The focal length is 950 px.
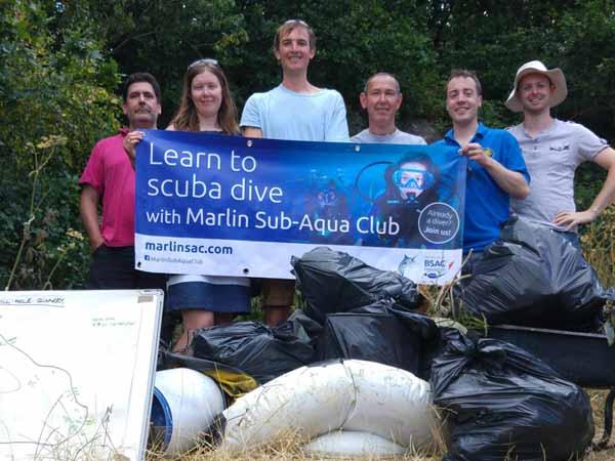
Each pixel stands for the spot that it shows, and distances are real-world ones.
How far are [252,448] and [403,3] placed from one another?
13161 millimetres

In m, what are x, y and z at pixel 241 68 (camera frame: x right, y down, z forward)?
(-0.99, -2.42, 14.20)

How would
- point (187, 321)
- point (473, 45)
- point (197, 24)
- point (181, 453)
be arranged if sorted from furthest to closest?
point (473, 45) > point (197, 24) > point (187, 321) > point (181, 453)

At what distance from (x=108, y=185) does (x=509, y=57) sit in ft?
37.4

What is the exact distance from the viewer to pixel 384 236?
5539mm

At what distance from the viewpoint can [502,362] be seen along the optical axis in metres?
4.17

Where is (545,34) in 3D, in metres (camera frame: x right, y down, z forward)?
(3.89, -3.20, 15.53)

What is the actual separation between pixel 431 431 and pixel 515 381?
1.49ft

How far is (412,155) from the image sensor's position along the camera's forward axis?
5.56 metres

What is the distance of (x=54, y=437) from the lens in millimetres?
3982

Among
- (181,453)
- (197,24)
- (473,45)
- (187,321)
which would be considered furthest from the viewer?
(473,45)

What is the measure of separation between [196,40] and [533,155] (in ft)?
28.6

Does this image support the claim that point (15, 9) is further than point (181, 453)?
Yes

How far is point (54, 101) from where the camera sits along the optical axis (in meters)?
6.26

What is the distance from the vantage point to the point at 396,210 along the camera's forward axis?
219 inches

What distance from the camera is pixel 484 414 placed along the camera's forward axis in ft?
13.2

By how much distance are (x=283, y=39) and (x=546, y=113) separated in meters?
1.63

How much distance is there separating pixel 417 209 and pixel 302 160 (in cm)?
73

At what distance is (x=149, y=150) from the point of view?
5.48m

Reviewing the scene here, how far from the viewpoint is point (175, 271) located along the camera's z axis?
5430 mm

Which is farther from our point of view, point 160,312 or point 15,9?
point 15,9

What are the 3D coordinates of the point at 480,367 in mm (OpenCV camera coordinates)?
(761, 603, 4199)

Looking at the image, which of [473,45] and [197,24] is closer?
[197,24]
